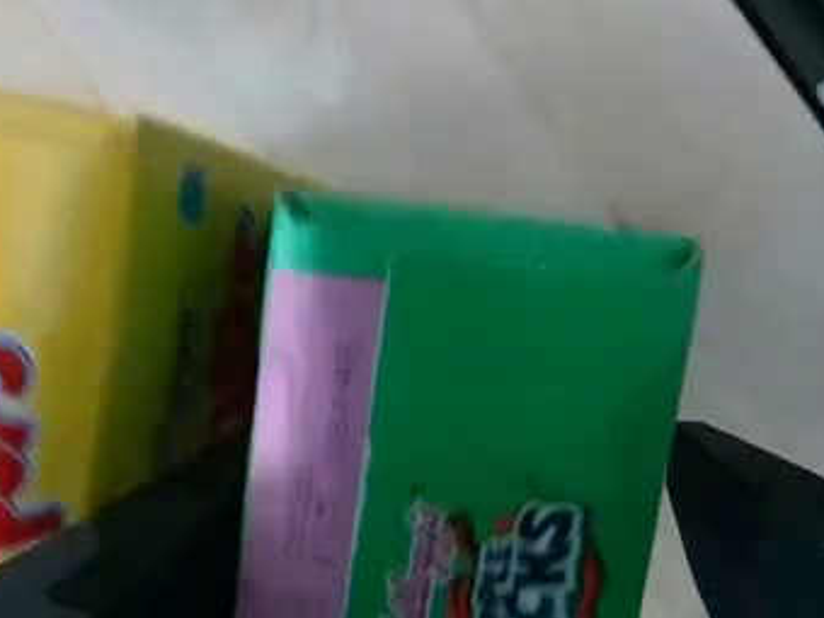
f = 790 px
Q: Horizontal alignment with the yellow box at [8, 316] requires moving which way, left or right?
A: left
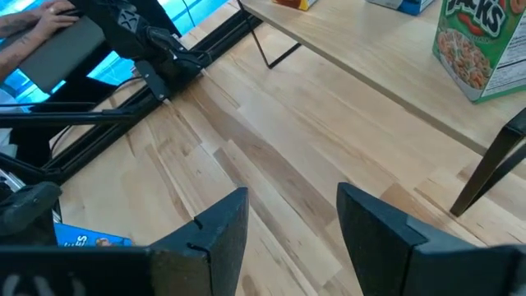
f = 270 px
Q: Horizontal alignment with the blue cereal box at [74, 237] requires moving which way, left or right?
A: left
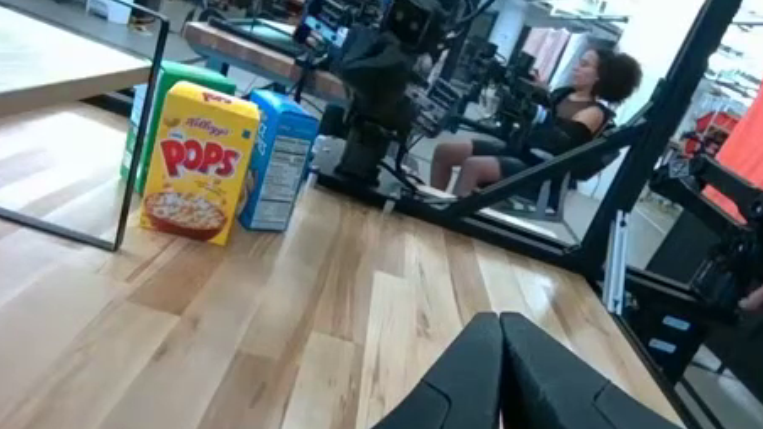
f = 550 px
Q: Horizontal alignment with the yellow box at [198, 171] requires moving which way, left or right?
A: left
